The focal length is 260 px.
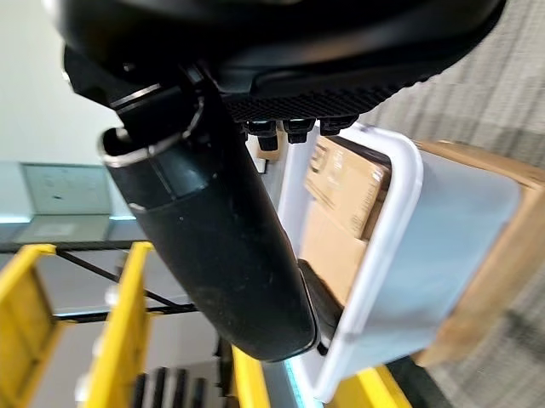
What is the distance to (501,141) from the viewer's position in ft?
2.03

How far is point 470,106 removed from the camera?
690mm

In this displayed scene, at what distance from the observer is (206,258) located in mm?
70

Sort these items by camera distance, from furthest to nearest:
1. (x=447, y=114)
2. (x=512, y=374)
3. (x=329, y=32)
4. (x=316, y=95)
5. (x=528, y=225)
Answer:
(x=447, y=114) > (x=512, y=374) > (x=528, y=225) > (x=316, y=95) > (x=329, y=32)

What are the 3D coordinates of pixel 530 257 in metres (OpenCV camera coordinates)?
(0.496, 0.085, 0.488)

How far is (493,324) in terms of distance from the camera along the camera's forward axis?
0.59 m

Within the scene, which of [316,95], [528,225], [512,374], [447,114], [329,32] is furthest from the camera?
[447,114]

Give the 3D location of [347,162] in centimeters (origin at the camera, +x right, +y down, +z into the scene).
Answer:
(14.9, -9.9, 50.5)

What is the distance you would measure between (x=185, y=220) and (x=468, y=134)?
868 mm

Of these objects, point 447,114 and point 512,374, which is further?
point 447,114

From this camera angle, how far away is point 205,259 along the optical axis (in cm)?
7.0

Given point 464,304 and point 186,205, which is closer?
point 186,205

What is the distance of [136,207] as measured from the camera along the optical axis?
0.201 feet

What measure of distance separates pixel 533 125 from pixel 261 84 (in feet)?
2.55

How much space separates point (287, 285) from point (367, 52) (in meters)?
0.07

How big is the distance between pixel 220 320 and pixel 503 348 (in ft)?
2.73

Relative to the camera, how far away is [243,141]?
6.9 cm

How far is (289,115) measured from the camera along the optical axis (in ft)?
0.29

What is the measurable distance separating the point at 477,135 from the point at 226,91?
84.0 centimetres

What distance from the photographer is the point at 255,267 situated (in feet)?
0.25

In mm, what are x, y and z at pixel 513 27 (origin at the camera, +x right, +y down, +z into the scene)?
(563, -432, 582)

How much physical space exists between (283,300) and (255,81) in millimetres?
66

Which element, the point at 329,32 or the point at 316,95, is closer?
the point at 329,32
